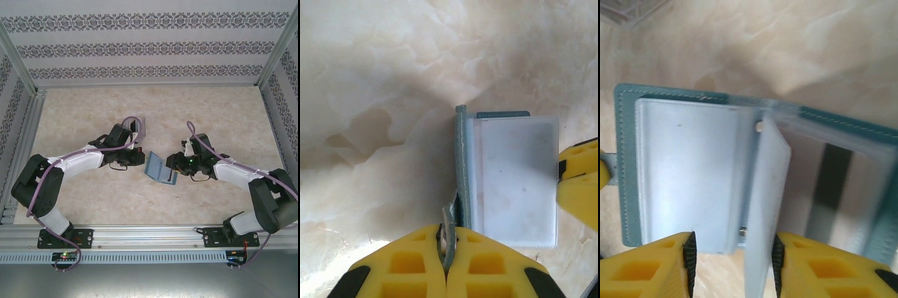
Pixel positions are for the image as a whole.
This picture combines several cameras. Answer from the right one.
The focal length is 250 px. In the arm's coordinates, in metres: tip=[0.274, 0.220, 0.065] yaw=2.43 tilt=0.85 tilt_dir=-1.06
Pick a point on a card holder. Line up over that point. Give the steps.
Card holder: at (684, 168)
Where the gripper would land: (792, 213)
Offset right in the picture ≈ -0.050 m
Offset up in the picture ≈ 0.019 m
Picture right, in the arm's axes = (cos(yaw), sin(yaw)) = (cos(2.43), sin(2.43)) = (-0.757, 0.653)
Picture up, in the arm's axes = (-sin(yaw), cos(yaw)) = (-0.653, -0.757)
Move = offset right * picture right + offset up * picture up = -0.050 * (-0.757, 0.653) + 0.019 * (-0.653, -0.757) = (0.025, -0.047) m
New position = tip + move = (0.274, 0.220) + (0.025, -0.047) = (0.299, 0.173) m
Length of the move = sqrt(0.025^2 + (-0.047)^2) = 0.053 m
Lined up before the move (within 0.02 m)? 0.053 >= 0.02, so no
